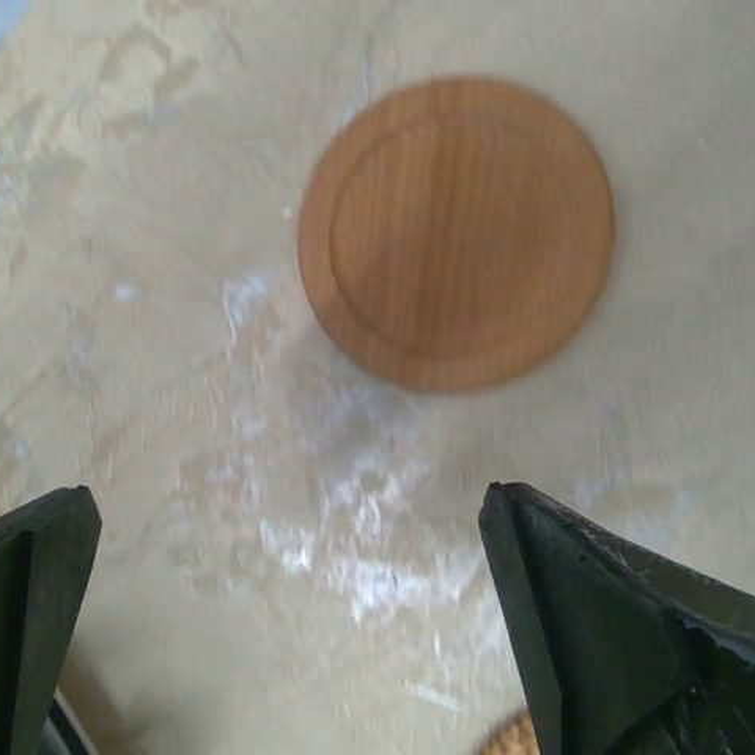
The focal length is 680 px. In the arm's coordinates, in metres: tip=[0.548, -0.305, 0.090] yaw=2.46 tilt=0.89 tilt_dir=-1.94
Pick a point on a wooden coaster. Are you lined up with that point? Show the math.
Wooden coaster: pixel (458, 205)
Spot straight below the gripper: (376, 465)
Error right in the image ≈ 0.026 m
Error up in the image ≈ 0.077 m
Image right, in the arm's axes = (cos(yaw), sin(yaw)) = (cos(2.46), sin(2.46)) = (-0.777, 0.630)
Image up, in the arm's axes = (-sin(yaw), cos(yaw)) = (-0.630, -0.777)
Move = error right * image right + error up * image up = 0.026 * (-0.777, 0.630) + 0.077 * (-0.630, -0.777) = (-0.069, -0.043) m
New position = tip + move = (0.548, -0.305) + (-0.069, -0.043) = (0.479, -0.348) m
Distance to move = sqrt((-0.069)^2 + (-0.043)^2) = 0.081 m
Lined up (within 0.02 m)? 0.081 >= 0.02, so no
